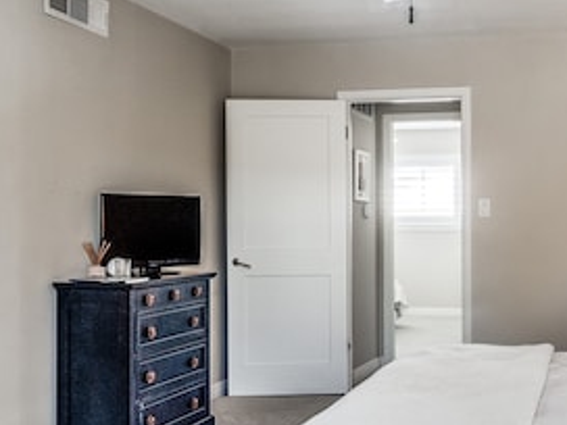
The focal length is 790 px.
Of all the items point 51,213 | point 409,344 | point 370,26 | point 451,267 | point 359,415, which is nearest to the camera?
point 359,415

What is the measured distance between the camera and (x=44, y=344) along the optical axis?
160 inches

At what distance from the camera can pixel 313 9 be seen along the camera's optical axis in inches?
189

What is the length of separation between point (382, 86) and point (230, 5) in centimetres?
126

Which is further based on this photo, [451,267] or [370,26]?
[451,267]

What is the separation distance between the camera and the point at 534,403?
227cm

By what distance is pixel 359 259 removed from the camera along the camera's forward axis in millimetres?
5933

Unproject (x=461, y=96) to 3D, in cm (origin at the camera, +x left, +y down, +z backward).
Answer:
(-122, -79, -531)

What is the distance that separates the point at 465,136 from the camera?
530 cm

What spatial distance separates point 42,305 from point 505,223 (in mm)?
2893

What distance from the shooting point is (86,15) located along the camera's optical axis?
14.5 ft

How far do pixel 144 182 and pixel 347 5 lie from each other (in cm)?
158

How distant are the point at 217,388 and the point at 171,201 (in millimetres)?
1537

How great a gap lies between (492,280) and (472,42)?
1.63 metres

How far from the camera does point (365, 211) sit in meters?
6.16

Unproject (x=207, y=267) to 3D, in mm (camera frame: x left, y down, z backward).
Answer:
(495, 379, -5547)

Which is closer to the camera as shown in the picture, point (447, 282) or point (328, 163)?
point (328, 163)

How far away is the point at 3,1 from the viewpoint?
3911mm

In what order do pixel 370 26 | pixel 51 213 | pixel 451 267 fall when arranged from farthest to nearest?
1. pixel 451 267
2. pixel 370 26
3. pixel 51 213

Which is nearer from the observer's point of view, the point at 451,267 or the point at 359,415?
the point at 359,415

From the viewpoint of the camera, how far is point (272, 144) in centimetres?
557

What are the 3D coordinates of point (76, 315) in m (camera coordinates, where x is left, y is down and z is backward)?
(0.98, 0.50, -4.07)

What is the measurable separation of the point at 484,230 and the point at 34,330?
2854mm
